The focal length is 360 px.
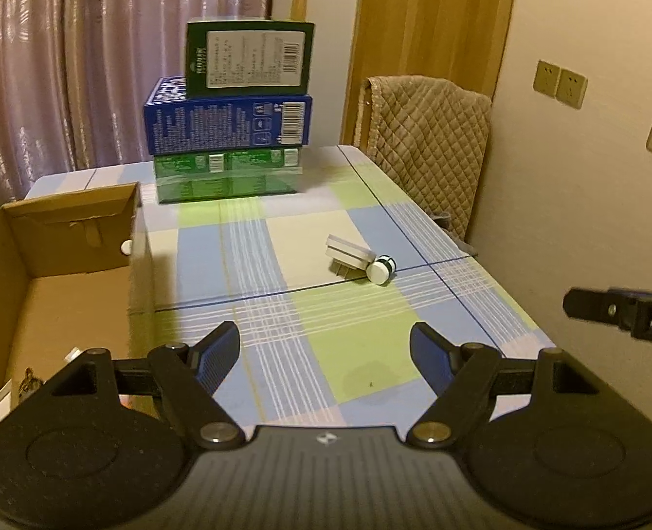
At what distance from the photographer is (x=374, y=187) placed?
0.726 metres

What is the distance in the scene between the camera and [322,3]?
811mm

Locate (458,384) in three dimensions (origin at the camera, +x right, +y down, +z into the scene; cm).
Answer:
(3.1, 2.8, 7.9)

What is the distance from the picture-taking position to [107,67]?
44.05 inches

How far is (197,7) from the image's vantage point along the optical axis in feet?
3.679

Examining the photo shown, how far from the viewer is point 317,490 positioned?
0.049m

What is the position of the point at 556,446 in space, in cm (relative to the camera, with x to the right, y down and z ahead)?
(4.2, 3.4, 5.1)

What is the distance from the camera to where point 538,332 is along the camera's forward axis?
1.473 feet

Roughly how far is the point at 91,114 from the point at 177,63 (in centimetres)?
43.0

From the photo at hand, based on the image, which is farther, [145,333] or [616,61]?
[616,61]

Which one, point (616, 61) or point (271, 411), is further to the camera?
point (616, 61)

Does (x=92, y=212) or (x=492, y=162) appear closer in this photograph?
(x=92, y=212)

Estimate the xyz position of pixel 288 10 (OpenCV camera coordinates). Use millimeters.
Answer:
(-135, -891, 1052)

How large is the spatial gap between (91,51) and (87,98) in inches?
7.86

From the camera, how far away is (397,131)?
841 mm

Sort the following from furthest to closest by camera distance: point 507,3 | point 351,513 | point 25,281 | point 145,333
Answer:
point 507,3, point 25,281, point 145,333, point 351,513

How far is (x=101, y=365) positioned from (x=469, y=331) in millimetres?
447

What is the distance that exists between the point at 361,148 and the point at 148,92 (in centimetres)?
104.4

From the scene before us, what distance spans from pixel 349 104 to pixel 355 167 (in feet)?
0.568

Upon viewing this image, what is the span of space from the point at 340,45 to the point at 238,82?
40.5cm

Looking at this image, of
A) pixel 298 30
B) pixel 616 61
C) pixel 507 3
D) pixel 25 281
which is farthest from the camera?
pixel 507 3

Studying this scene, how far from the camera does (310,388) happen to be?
36.7cm

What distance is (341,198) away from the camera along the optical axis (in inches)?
26.75
